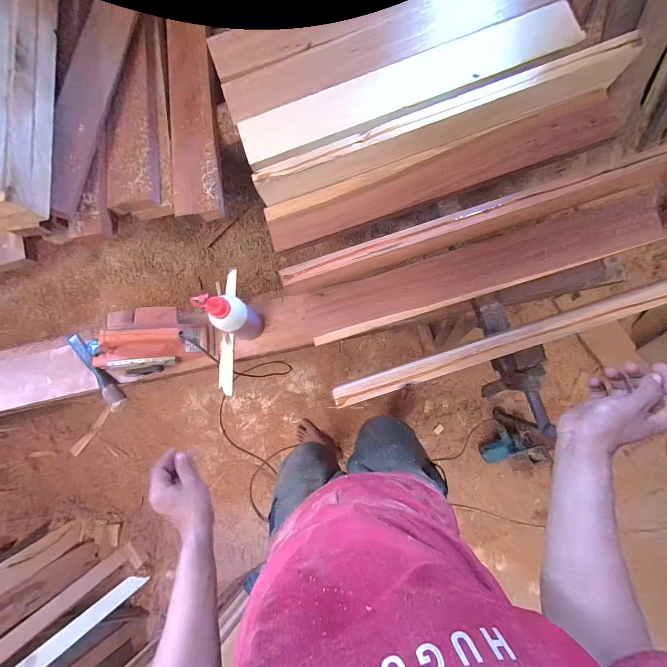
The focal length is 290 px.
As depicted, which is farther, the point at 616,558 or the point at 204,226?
the point at 204,226

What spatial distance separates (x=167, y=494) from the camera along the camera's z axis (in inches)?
17.68

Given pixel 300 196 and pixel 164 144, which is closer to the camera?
pixel 300 196

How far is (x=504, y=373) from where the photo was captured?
0.64 m

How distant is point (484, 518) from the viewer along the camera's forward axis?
1304 millimetres

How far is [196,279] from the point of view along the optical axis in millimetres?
1021

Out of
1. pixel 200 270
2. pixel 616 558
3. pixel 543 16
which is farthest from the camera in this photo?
pixel 200 270

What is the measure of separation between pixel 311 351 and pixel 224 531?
0.89m

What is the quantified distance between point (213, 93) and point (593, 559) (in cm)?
114.8

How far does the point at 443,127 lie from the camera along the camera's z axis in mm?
600

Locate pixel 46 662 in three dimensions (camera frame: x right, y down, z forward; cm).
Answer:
(-98.9, 113.3, 101.2)

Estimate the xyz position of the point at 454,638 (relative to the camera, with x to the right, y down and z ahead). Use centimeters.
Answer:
(7.5, 18.9, 18.2)

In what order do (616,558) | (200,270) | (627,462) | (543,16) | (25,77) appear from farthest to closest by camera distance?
(627,462) → (200,270) → (543,16) → (25,77) → (616,558)

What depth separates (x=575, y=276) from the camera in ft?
2.34

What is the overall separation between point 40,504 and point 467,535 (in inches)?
77.06

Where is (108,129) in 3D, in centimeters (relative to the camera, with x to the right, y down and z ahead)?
(-54.9, -49.8, 71.7)

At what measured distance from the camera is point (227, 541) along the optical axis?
4.249ft

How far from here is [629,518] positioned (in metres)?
1.44

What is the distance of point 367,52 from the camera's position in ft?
2.20

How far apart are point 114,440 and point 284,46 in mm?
1687

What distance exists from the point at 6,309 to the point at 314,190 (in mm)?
1346

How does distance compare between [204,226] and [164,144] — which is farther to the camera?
[204,226]

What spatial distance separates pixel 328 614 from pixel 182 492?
327mm
